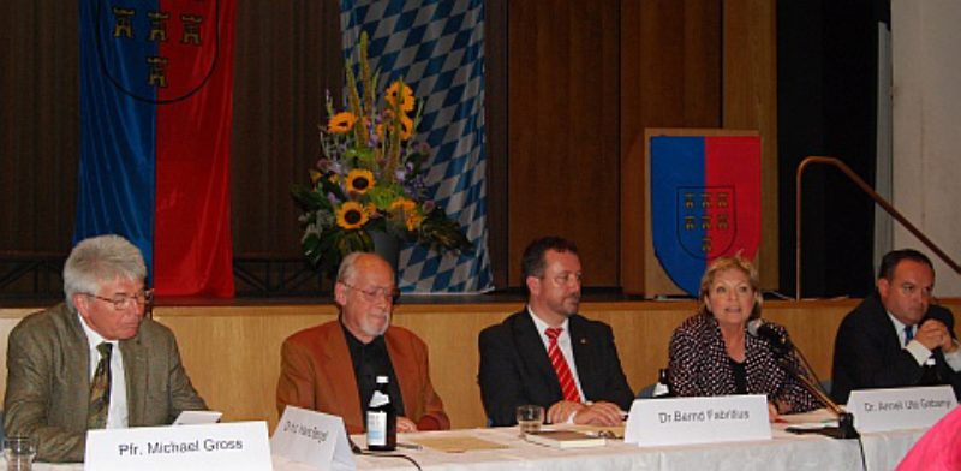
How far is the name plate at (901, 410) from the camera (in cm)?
371.9
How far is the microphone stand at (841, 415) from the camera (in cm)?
352.9
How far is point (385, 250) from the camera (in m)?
5.566
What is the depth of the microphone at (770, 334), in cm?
361.9
